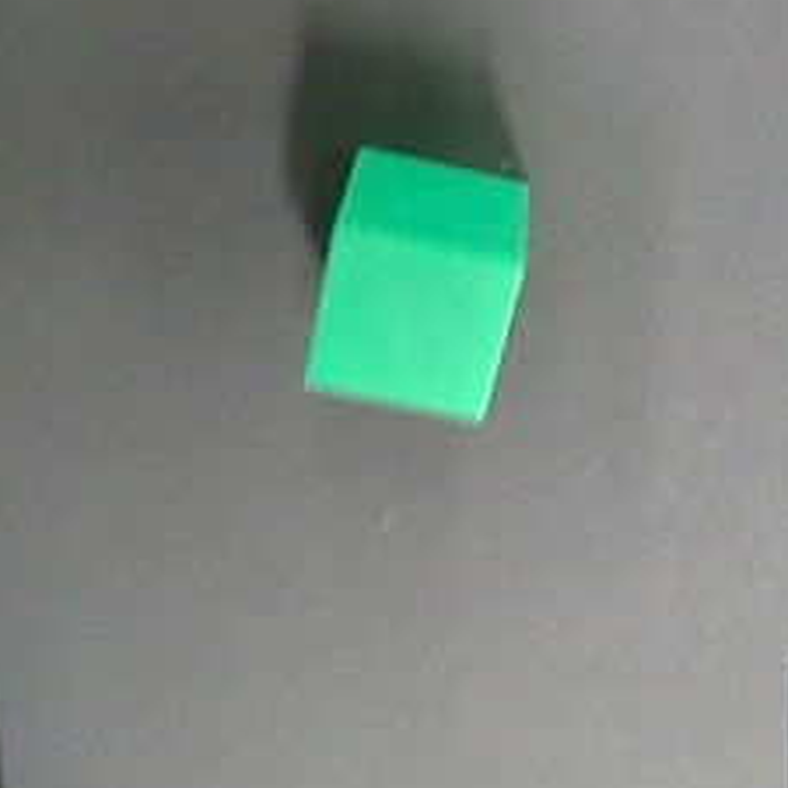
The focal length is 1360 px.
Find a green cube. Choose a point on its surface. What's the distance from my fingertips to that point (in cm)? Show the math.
Where the fingertips would meet: pixel (398, 752), depth ≈ 16.4 cm
Green cube: pixel (429, 239), depth ≈ 24.1 cm
Ahead = object depth − fingertip depth = 24.1 − 16.4 = 7.7 cm
Right of the fingertips ≈ 0.1 cm
Down from the fingertips ≈ -6.2 cm
Distance = √(ahead² + right² + down²) = √(7.7² + 0.1² + (-6.2)²) = 9.9 cm
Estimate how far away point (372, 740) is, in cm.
34.4
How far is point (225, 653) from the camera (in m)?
0.332
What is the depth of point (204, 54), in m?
0.261
